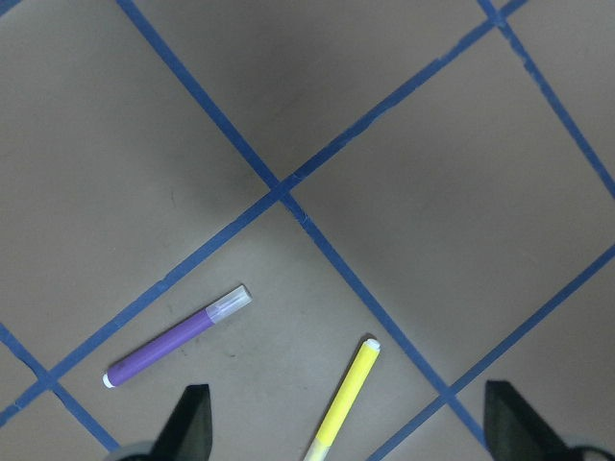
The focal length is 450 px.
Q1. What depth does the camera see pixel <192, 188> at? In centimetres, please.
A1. ~35 cm

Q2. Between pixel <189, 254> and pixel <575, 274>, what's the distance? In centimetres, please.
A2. ~34 cm

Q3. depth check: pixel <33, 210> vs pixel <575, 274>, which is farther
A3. pixel <575, 274>

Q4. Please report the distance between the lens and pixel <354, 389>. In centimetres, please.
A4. ~37 cm

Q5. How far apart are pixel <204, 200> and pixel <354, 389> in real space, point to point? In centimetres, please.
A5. ~20 cm

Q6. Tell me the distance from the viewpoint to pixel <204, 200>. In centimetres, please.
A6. ~35 cm

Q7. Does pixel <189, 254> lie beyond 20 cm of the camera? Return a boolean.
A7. true

